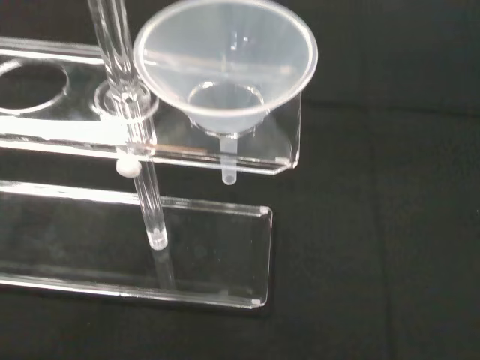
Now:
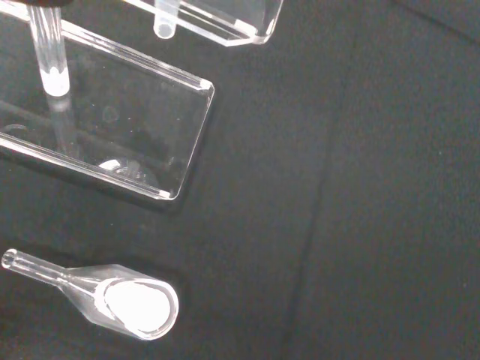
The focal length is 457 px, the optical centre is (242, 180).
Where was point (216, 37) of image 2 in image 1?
[265, 171]
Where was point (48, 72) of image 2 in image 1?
[152, 232]
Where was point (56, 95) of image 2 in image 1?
[160, 249]
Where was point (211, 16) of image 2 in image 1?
[259, 160]
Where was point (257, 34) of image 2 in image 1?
[290, 161]
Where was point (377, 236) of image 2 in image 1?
[448, 296]
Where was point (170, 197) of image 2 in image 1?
[261, 303]
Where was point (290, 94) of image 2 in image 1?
[332, 198]
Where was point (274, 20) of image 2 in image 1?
[298, 150]
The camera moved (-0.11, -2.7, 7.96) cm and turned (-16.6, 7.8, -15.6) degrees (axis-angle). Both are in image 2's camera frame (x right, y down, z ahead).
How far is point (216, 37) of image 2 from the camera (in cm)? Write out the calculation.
Match in image 1: (265, 171)
Lens distortion: small
Without the rotation = (265, 171) rotated by (16.6, -7.8, 15.6) degrees = (223, 34)
Shift in x = 223 − 216 = 7 px, too small to triangulate
Estimated depth ≈ 15.2 cm
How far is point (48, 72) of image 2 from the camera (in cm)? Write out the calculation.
Match in image 1: (152, 232)
Lens distortion: small
Without the rotation = (152, 232) rotated by (16.6, -7.8, 15.6) degrees = (90, 63)
Shift in x = 90 − 48 = 42 px
Pixels from centre = 90 − 242 = -152 px
Depth = (focal length × move right − pixels from centre × move ahead) ÷ shift = (457 × (-0.11) − (-152) × 7.96) ÷ 42 = (-50.27 − (-1209.92)) ÷ 42 = 1159.65 ÷ 42 = 27.6 cm
